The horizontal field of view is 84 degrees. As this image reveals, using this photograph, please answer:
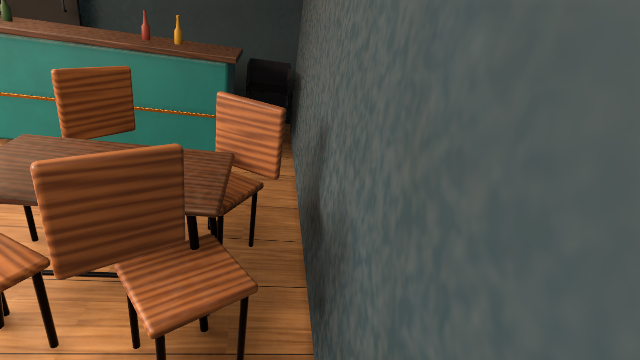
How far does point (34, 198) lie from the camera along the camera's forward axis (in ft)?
4.575

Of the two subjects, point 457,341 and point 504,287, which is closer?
point 504,287

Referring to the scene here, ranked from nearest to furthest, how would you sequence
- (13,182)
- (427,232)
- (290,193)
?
(427,232) < (13,182) < (290,193)

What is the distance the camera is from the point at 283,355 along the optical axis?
181.9cm

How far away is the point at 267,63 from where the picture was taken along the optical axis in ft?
14.697

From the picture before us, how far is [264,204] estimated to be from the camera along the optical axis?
3109mm

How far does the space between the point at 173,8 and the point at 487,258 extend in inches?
193.01

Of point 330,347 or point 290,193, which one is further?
point 290,193

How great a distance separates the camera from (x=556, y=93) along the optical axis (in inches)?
16.95

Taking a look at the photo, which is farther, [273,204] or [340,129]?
[273,204]

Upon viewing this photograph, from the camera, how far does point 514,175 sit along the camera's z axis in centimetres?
49.1

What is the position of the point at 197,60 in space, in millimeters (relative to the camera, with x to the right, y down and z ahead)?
(-1140, -1112, 3341)

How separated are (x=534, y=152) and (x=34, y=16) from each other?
18.024ft

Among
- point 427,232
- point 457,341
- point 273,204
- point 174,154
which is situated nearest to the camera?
point 457,341

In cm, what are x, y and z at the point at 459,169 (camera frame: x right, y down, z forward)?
(24.4, -1.8, 62.8)

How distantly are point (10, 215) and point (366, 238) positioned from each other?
8.737ft

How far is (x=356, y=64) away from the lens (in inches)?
56.91

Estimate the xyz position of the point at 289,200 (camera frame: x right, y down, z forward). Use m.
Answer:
(-0.275, 0.185, 3.234)

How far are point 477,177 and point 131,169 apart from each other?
41.16 inches

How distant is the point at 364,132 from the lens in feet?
4.095

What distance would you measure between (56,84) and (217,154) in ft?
3.013

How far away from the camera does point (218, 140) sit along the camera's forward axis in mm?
2090

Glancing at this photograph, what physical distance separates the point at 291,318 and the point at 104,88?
1737 mm
